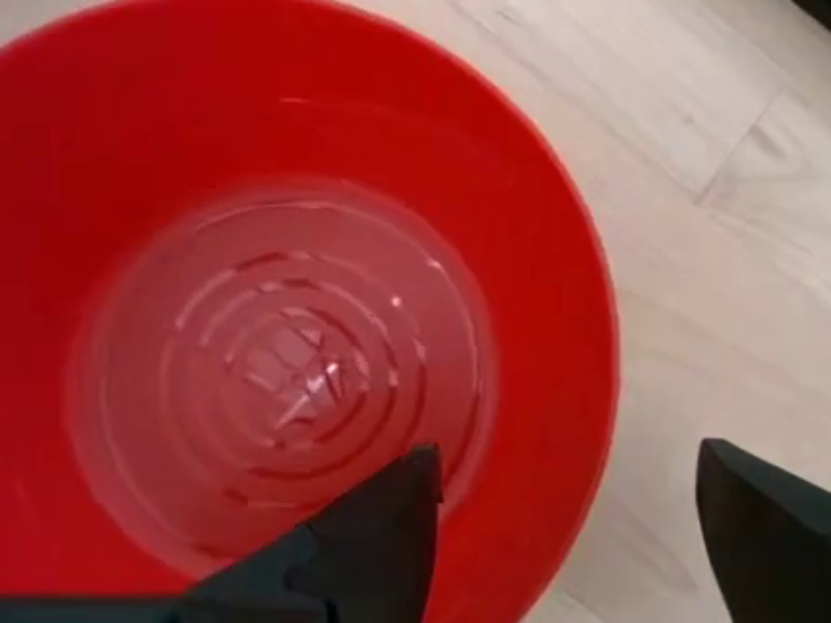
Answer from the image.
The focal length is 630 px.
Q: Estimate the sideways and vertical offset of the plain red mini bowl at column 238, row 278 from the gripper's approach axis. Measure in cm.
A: left 7.0 cm, up 2.2 cm
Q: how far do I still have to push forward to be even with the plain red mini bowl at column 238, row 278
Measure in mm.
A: ~44 mm
